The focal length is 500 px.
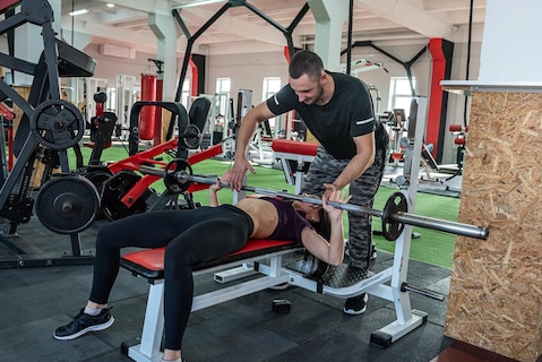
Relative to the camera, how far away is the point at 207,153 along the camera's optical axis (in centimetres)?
395

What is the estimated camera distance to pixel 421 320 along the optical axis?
234cm

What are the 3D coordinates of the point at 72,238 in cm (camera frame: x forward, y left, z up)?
(307, 119, -35)

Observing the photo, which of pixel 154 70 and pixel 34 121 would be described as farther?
pixel 154 70

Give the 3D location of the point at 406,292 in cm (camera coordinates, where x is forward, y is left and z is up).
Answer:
(226, -63, -52)

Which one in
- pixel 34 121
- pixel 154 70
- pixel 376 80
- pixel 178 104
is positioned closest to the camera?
pixel 34 121

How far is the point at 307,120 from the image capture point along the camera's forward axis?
2.49 metres

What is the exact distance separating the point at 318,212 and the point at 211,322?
2.32ft

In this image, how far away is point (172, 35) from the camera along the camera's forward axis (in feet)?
34.0

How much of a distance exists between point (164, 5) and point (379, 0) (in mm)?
4392

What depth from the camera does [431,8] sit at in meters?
9.75

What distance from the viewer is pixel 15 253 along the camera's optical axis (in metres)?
3.20

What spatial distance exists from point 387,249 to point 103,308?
7.51 ft

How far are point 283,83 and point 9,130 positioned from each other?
1091cm

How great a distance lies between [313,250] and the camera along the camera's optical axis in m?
2.16

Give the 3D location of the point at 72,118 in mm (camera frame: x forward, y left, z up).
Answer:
(2769, 1065, 337)

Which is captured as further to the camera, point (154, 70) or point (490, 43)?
point (154, 70)

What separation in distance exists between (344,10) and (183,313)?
23.2ft

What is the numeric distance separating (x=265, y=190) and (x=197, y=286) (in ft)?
2.67

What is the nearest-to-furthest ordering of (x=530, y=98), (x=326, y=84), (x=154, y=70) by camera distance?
(x=530, y=98) → (x=326, y=84) → (x=154, y=70)

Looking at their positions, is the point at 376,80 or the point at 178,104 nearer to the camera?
the point at 178,104

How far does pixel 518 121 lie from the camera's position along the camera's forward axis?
192 centimetres

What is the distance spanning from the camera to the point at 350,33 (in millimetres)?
2389
